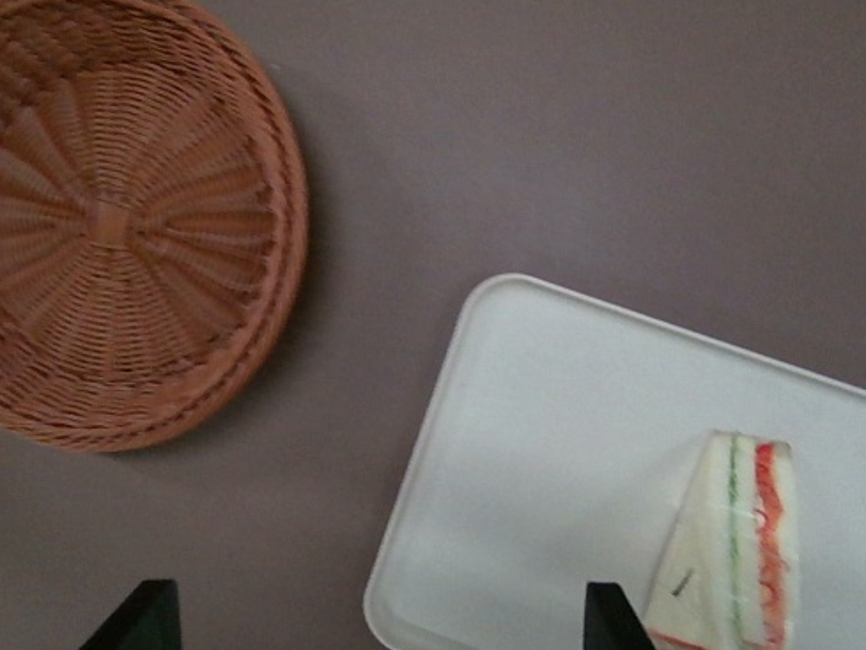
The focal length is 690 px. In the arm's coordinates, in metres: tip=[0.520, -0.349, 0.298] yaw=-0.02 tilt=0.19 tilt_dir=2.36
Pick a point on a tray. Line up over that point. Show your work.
Tray: pixel (542, 450)
Going straight down, the gripper lands at: (479, 433)
Gap right in the picture: about 0.041 m
Gap up in the picture: about -0.011 m
Picture right, in the arm's axes = (cos(yaw), sin(yaw)) = (cos(-0.02), sin(-0.02)) = (1.000, -0.020)
Picture up, in the arm's axes = (-sin(yaw), cos(yaw)) = (0.020, 1.000)
Move = gap right * picture right + gap up * picture up = 0.041 * (1.000, -0.020) + (-0.011) * (0.020, 1.000) = (0.041, -0.012) m
Goal = tip + move = (0.520, -0.349) + (0.041, -0.012) = (0.561, -0.361) m
Distance to move = sqrt(0.041^2 + (-0.012)^2) = 0.043 m
Lined up before the move (within 0.02 m)? 0.043 >= 0.02, so no
